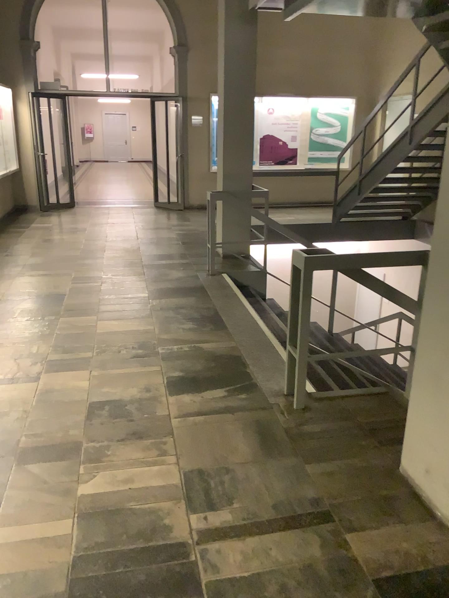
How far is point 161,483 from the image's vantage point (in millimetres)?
2193

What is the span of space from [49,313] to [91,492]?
7.79 ft

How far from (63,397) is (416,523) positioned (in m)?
1.95

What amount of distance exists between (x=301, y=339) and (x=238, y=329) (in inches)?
49.6

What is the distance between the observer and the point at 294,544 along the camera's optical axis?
1885 mm

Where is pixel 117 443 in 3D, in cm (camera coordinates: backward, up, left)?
(-247, -75, 53)

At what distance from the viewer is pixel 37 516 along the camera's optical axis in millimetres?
1993

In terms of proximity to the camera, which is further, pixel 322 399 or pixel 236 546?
pixel 322 399

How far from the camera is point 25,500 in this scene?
2076 millimetres

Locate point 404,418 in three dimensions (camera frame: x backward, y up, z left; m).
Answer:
(-2.40, -0.61, -0.88)

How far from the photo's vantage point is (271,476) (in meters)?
2.26

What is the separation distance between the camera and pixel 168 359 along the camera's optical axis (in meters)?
3.40

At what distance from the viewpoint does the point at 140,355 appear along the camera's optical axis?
11.4 feet

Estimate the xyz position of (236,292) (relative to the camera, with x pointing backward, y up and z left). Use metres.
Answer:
(-4.90, 0.00, -0.12)

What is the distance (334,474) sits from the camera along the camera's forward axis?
7.47 feet

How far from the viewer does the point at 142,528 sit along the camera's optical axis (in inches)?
76.7

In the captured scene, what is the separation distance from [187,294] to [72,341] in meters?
1.37

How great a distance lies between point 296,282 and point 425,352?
825 mm

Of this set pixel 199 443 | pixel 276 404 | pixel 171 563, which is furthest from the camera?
pixel 276 404

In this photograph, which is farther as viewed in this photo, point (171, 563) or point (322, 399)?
point (322, 399)

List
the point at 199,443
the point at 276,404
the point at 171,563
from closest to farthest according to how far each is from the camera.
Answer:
the point at 171,563
the point at 199,443
the point at 276,404

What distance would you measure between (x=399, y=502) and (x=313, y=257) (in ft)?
4.10
